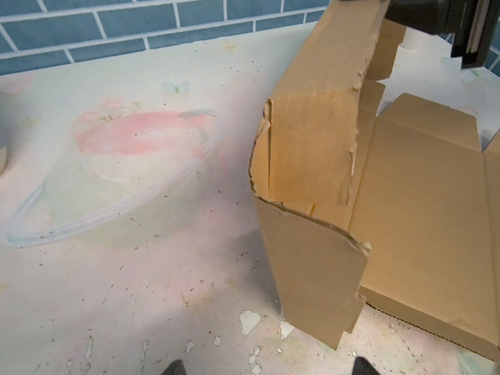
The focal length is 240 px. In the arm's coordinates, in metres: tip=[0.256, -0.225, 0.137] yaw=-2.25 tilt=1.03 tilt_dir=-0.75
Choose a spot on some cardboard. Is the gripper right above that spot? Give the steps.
Cardboard: pixel (391, 210)
Where the gripper would land: (250, 373)
Error right in the picture ≈ 0.154 m
Error up in the picture ≈ 0.149 m
Picture right, in the arm's axes = (cos(yaw), sin(yaw)) = (cos(-2.25), sin(-2.25)) = (-0.628, -0.778)
Picture up, in the arm's axes = (-sin(yaw), cos(yaw)) = (0.778, -0.628)
Move = error right × picture right + error up × picture up = 0.154 × (-0.628, -0.778) + 0.149 × (0.778, -0.628) = (0.019, -0.213) m
Goal = tip + move = (0.256, -0.225) + (0.019, -0.213) = (0.275, -0.438) m
Length of the move = √(0.019² + (-0.213)²) = 0.214 m
Lined up (within 0.02 m)? 0.214 ≥ 0.02, so no
